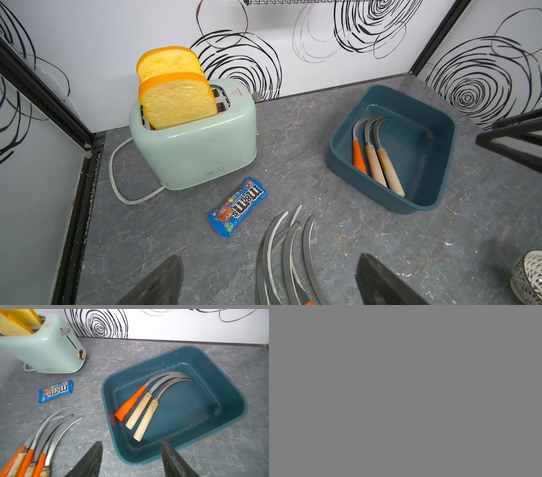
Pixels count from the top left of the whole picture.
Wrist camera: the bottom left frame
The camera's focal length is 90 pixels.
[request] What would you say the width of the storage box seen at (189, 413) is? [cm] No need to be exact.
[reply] 35
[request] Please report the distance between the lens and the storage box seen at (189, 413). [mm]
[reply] 299
